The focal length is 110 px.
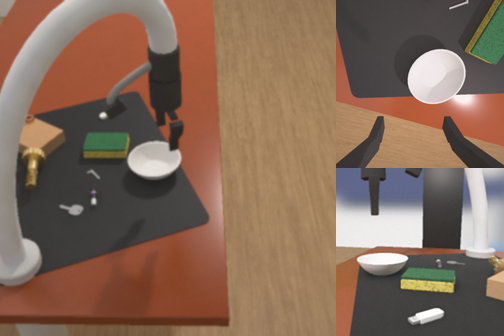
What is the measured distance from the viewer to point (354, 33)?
0.181 metres

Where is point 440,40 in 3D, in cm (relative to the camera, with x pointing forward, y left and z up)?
(21.6, -3.9, 8.4)

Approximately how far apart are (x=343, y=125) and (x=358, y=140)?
0.298 metres

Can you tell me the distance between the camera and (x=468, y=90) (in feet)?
0.908

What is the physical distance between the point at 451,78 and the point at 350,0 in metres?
0.231

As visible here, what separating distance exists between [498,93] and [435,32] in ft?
0.734

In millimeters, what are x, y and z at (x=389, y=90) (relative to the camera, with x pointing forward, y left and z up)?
(238, 70, -15)

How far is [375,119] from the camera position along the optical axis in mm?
1208

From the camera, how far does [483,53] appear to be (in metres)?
0.217

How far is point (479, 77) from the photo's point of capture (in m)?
0.267

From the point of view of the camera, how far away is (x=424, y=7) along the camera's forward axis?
0.618 feet

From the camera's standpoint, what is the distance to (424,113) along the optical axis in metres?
0.285

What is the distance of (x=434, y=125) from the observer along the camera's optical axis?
0.308 m

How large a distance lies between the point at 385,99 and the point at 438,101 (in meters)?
0.120

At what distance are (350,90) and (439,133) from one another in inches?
57.68

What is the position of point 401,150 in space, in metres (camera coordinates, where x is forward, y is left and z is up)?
(1.499, 0.263, -0.941)

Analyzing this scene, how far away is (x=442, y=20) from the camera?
0.203 m
